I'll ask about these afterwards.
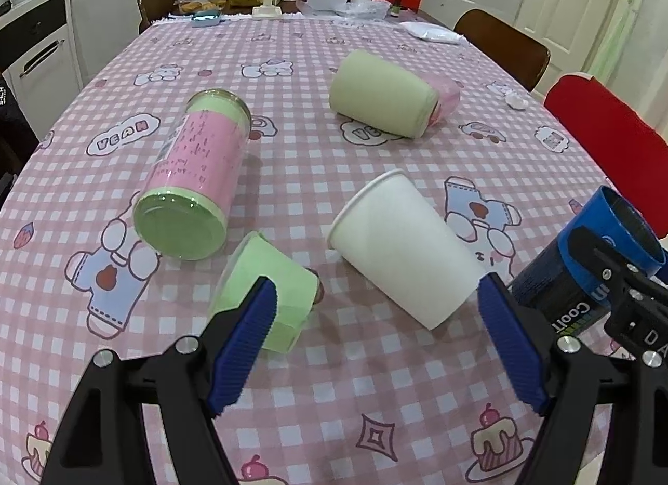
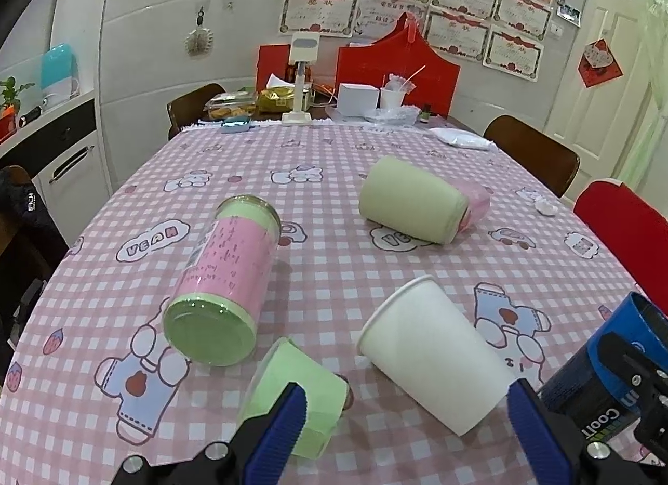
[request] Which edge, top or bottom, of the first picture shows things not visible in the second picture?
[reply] bottom
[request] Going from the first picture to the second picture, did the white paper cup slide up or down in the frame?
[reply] down
